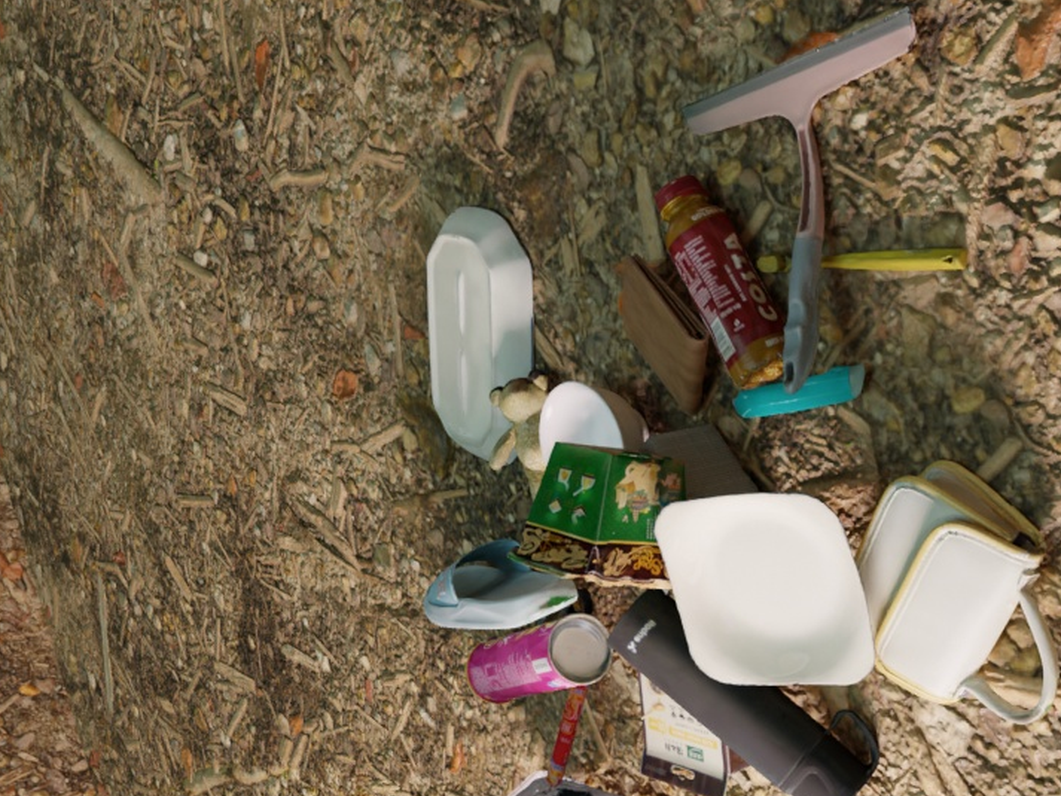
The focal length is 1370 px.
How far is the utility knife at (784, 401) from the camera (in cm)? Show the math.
Edge pixels: (735, 410), (866, 377)
True span across the line of sight ≈ 10.9 cm
Apparent span = √((866 - 735)² + (410 - 377)²) = 135 px
Depth = focal length × true span / apparent span = 1370 × 10.9 / 135 = 110.6 cm
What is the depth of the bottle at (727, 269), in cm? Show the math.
Edge pixels: (672, 181), (774, 381)
True span across the line of sight ≈ 18.0 cm
Apparent span = √((774 - 672)² + (381 - 181)²) = 225 px
Depth = focal length × true span / apparent span = 1370 × 18.0 / 225 = 109.6 cm
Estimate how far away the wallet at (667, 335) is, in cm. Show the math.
Edge pixels: (615, 270), (704, 392)
True span across the line of sight ≈ 13.0 cm
Apparent span = √((704 - 615)² + (392 - 270)²) = 151 px
Depth = focal length × true span / apparent span = 1370 × 13.0 / 151 = 117.9 cm
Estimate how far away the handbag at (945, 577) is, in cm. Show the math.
Edge pixels: (950, 461), (950, 703)
True span across the line of sight ≈ 17.7 cm
Apparent span = 703 - 461 = 242 px
Depth = focal length × true span / apparent span = 1370 × 17.7 / 242 = 100.2 cm
